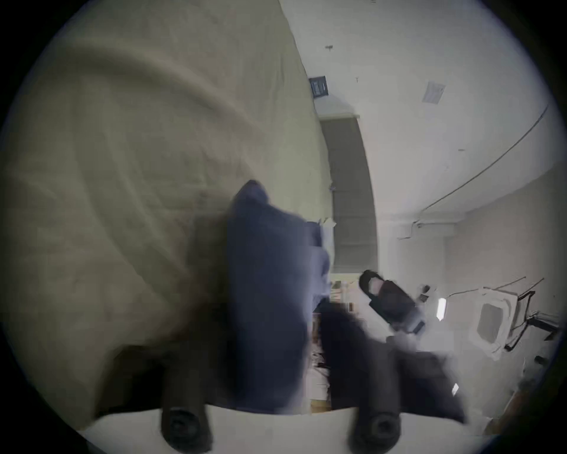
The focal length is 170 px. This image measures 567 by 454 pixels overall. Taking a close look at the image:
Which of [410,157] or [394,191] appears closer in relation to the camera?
[410,157]

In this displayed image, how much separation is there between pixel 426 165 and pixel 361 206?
5.595ft

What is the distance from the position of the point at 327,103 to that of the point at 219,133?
1304mm

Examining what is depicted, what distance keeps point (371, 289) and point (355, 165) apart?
38.06 inches

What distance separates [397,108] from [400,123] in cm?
20.4

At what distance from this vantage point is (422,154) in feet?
4.569

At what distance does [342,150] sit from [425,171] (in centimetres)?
177.7

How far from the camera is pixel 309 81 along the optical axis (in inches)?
32.02

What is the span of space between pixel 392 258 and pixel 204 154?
5.924m

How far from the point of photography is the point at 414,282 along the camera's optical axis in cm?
433.2

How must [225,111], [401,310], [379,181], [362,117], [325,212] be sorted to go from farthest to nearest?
[379,181]
[362,117]
[325,212]
[401,310]
[225,111]

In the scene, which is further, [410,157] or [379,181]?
[379,181]

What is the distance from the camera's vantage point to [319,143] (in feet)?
2.474

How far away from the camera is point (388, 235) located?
4.821 meters

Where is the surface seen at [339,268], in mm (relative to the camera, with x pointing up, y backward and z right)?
(-234, -900, 317)

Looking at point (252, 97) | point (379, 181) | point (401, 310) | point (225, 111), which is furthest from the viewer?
point (379, 181)

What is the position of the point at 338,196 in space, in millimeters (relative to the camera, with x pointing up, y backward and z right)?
(186, -954, 324)

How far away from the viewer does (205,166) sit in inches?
3.27

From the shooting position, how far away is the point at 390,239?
4.788 m

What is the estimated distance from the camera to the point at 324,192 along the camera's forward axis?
780 millimetres

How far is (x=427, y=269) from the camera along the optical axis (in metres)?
4.242

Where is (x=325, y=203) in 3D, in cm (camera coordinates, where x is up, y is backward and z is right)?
(11.8, -78.6, 19.9)

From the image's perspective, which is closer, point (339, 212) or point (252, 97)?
point (252, 97)
